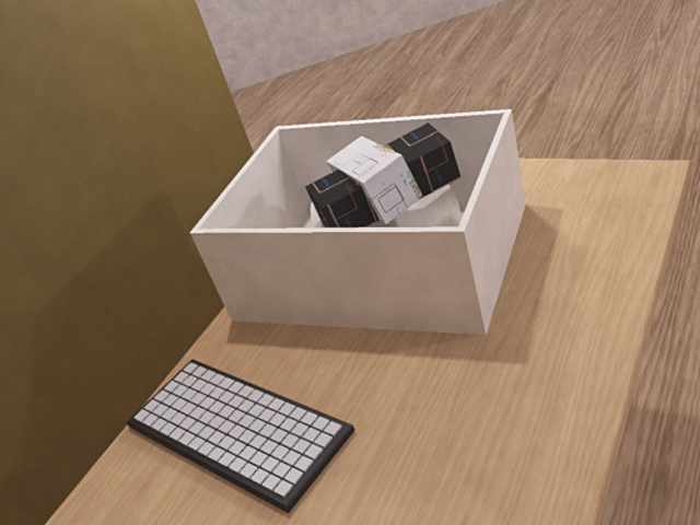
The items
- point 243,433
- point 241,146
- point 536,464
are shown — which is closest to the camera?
point 536,464

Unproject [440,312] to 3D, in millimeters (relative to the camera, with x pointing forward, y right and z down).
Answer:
(998, 119, 66)

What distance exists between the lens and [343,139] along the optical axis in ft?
4.05

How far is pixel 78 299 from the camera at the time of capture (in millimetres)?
1253

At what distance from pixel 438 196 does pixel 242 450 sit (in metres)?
0.48

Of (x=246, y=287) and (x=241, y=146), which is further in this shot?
(x=241, y=146)

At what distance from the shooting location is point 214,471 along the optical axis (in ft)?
3.02

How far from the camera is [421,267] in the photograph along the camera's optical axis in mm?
958

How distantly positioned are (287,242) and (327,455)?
0.29 m

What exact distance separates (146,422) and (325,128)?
1.776 feet

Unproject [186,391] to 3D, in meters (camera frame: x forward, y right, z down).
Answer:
(1.040, -0.225, 0.177)

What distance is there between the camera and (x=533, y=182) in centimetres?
125.1

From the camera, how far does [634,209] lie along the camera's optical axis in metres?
1.12

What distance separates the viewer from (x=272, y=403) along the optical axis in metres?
0.97

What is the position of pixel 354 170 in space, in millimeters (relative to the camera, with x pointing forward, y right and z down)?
(1055, 7, -129)

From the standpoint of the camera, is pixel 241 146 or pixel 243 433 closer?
pixel 243 433

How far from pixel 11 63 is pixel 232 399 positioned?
597 mm

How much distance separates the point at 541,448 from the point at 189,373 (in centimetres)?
50.0

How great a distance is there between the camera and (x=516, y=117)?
9.089 ft

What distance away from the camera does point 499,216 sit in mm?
1051

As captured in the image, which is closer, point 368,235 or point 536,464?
point 536,464

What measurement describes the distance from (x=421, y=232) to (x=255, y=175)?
38.4 centimetres

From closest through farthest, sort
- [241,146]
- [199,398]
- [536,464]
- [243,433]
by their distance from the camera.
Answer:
[536,464], [243,433], [199,398], [241,146]
